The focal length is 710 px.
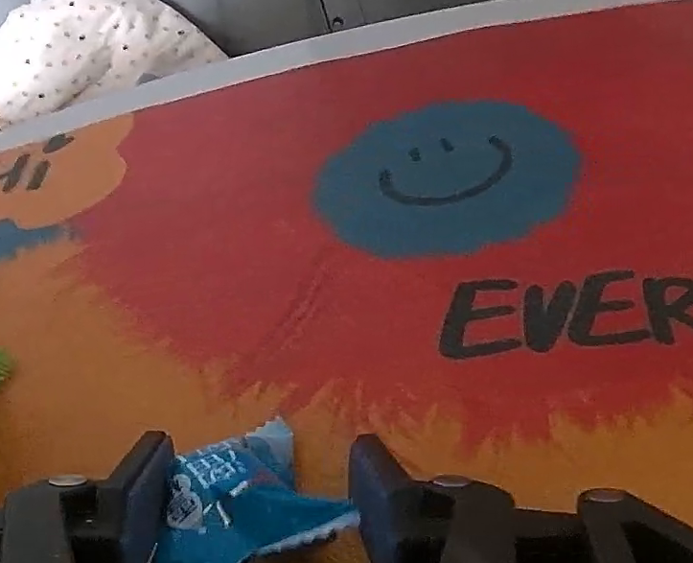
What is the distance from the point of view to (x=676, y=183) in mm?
214

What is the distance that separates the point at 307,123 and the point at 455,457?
0.564 feet

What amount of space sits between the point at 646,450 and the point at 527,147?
0.415 feet

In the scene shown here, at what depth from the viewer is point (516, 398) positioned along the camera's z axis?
0.568 feet

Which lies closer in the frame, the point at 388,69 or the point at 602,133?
the point at 602,133

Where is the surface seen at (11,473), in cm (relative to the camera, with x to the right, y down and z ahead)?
(-9.8, 5.7, 19.0)

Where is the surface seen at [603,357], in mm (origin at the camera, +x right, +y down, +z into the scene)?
(66, 19, 175)

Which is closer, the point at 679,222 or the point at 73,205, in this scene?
the point at 679,222

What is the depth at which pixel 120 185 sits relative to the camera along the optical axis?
0.963 feet

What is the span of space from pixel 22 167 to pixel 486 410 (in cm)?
27.1

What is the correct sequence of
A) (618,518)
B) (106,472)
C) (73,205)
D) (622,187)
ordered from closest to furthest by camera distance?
(618,518) → (106,472) → (622,187) → (73,205)

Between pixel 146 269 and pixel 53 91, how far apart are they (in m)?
0.62

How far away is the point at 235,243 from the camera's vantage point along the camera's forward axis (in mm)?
244

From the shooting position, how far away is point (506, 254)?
21.0 centimetres

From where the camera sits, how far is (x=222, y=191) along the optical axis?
269mm

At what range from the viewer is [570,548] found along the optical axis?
88mm

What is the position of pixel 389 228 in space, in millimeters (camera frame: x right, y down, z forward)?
(14, -17, 230)

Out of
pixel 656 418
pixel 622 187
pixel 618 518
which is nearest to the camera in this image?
pixel 618 518

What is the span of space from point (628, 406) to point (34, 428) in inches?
6.67

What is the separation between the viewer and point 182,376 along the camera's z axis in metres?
0.20

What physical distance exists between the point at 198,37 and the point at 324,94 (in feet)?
1.82

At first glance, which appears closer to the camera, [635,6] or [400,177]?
[400,177]

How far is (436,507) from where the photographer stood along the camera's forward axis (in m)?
0.10
